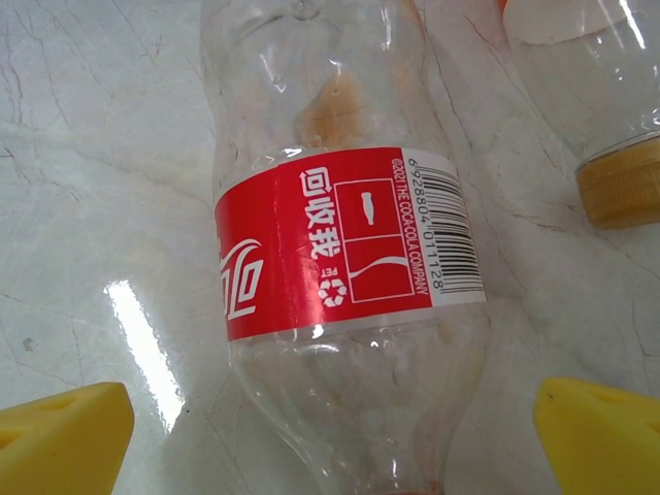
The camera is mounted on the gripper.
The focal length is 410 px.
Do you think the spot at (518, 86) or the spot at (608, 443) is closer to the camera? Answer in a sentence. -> Depth-wise, of the spot at (518, 86) and the spot at (608, 443), the nearer is the spot at (608, 443).
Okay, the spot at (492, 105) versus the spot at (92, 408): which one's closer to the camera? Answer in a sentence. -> Weighing the spot at (492, 105) against the spot at (92, 408) for camera distance, the nearer is the spot at (92, 408).
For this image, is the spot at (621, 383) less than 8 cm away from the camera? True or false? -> False.
